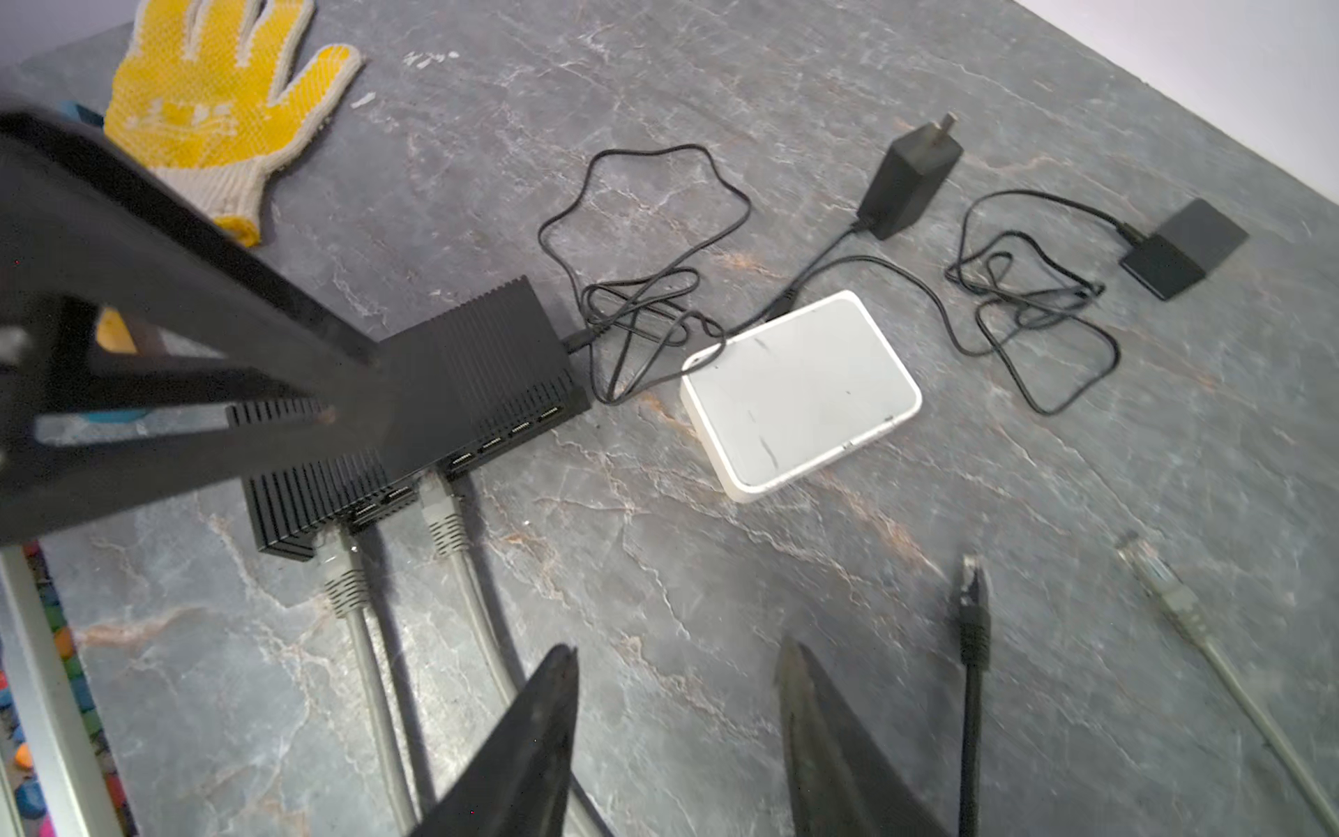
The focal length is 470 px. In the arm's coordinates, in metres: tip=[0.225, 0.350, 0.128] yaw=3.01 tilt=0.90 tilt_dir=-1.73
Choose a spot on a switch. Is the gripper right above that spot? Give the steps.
Switch: at (478, 356)
Where the gripper would land: (663, 650)
Offset right in the picture: about -0.088 m
Offset up in the picture: about 0.117 m
Picture right, in the arm's axes = (cos(yaw), sin(yaw)) = (cos(3.01), sin(3.01)) = (-0.991, 0.131)
Picture up, in the arm's axes = (-sin(yaw), cos(yaw)) = (-0.131, -0.991)
Move = offset right * picture right + offset up * picture up = -0.088 * (-0.991, 0.131) + 0.117 * (-0.131, -0.991) = (0.072, -0.127) m
Goal = tip + move = (0.225, 0.350) + (0.072, -0.127) = (0.297, 0.223) m
Length of the move = sqrt(0.072^2 + (-0.127)^2) = 0.146 m
Lined up (within 0.02 m)? 0.146 >= 0.02, so no
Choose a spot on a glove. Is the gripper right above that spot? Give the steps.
Glove: at (209, 108)
Where the gripper would land: (663, 650)
Offset right in the picture: about -0.284 m
Offset up in the picture: about 0.286 m
Picture right, in the arm's axes = (cos(yaw), sin(yaw)) = (cos(3.01), sin(3.01)) = (-0.991, 0.131)
Picture up, in the arm's axes = (-sin(yaw), cos(yaw)) = (-0.131, -0.991)
Move = offset right * picture right + offset up * picture up = -0.284 * (-0.991, 0.131) + 0.286 * (-0.131, -0.991) = (0.244, -0.321) m
Goal = tip + move = (0.225, 0.350) + (0.244, -0.321) = (0.469, 0.029) m
Length of the move = sqrt(0.244^2 + (-0.321)^2) = 0.403 m
Lined up (within 0.02 m)? 0.403 >= 0.02, so no
